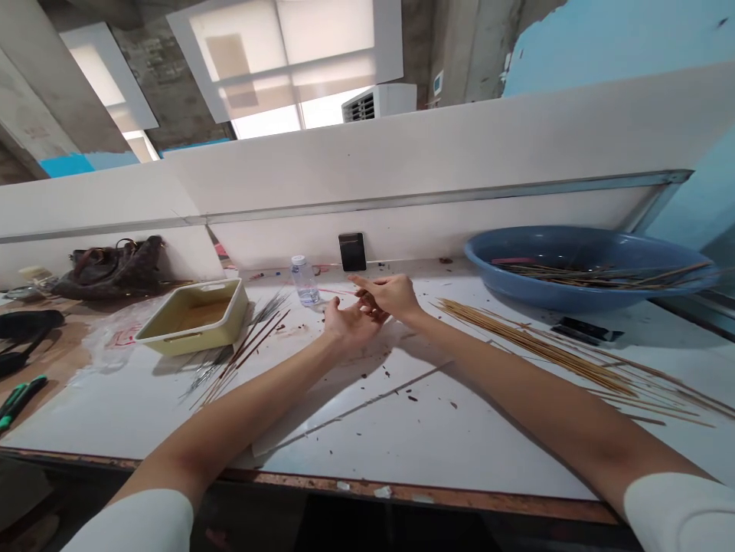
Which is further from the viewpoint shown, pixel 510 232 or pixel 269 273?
pixel 269 273

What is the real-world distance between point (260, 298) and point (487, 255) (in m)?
0.676

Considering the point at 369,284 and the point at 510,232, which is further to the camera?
the point at 510,232

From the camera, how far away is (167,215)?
65.7cm

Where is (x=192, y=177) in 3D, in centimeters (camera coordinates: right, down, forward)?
(-48.8, -36.4, 58.8)

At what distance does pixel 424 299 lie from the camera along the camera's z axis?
64.4cm

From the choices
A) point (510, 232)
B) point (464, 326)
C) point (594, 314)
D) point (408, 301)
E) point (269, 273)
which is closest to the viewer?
point (408, 301)

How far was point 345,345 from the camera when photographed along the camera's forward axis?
15.66 inches

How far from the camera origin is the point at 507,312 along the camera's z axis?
0.590 meters

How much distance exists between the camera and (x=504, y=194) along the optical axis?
2.157ft

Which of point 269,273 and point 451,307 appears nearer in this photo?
point 451,307

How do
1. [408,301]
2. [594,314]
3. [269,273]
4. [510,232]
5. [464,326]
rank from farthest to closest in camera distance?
[269,273], [510,232], [594,314], [464,326], [408,301]

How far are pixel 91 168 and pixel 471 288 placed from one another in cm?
306.5

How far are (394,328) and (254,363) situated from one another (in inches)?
11.85

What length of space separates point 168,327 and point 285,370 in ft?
1.476

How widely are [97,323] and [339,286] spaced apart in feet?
2.221

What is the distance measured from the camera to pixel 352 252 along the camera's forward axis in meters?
0.768

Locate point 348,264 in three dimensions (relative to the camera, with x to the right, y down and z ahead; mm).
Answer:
(-67, -49, 778)

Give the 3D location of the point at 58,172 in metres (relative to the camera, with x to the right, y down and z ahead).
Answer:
(-2.558, -1.142, 1.561)

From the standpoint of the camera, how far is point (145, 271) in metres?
0.696

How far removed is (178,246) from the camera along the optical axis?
77.7 cm

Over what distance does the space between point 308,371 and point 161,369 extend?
366mm

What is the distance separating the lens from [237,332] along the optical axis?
517 mm
